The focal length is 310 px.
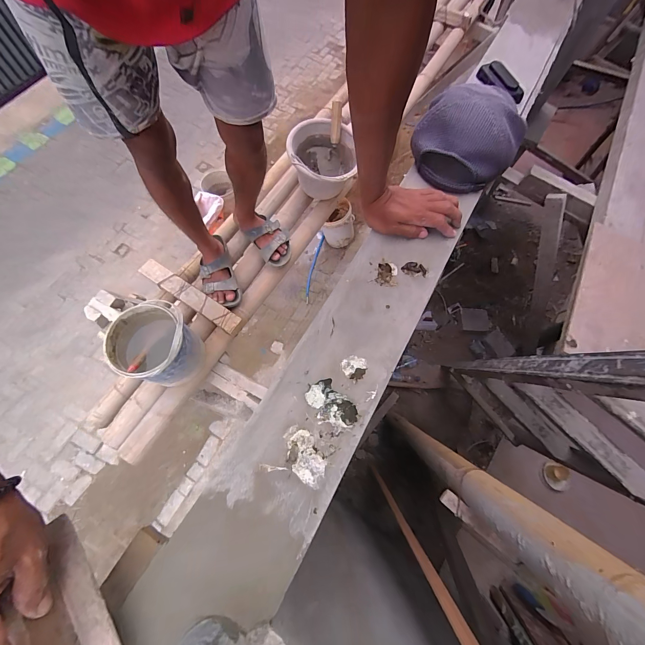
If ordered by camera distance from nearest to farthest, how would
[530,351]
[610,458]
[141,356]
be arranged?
[141,356], [610,458], [530,351]

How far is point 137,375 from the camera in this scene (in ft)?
2.306

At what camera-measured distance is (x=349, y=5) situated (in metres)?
0.291

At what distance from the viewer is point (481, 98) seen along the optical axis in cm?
46.2

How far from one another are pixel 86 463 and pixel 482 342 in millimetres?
2646

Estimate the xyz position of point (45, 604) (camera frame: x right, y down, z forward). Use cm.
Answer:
(-24.4, 24.8, 27.2)

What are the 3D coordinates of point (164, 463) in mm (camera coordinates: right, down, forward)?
(-1026, 913, 2011)

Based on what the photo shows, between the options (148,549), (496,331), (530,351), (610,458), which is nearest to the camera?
(148,549)

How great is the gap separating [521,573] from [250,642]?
80.77 inches

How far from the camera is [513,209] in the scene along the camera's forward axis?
2.352 meters

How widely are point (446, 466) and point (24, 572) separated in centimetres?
81.4

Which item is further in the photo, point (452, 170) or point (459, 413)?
point (459, 413)

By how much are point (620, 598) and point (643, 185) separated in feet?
3.841

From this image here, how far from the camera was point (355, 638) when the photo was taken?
0.430 m

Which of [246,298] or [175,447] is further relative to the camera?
[175,447]

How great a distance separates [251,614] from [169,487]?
6.633ft

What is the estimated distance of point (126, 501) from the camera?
1909 millimetres

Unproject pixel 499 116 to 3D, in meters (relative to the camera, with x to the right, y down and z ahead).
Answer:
(0.264, -0.308, 0.462)

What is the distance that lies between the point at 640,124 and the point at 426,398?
151.5 cm

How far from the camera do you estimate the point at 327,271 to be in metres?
2.511

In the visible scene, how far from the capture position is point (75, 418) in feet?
6.827

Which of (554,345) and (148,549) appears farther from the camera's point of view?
(554,345)

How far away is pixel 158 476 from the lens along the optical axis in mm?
2024
